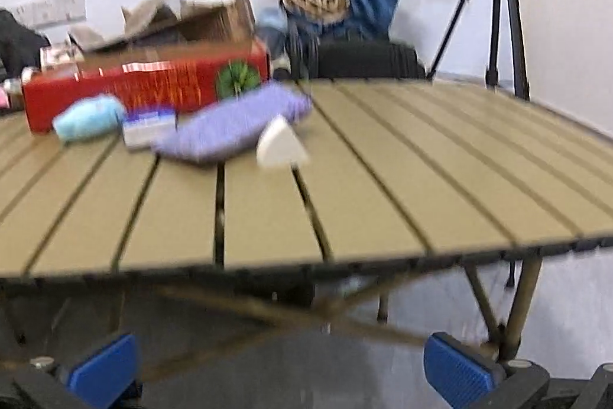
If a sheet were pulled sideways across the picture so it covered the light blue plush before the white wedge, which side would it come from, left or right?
Left
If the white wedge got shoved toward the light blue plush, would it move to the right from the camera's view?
No
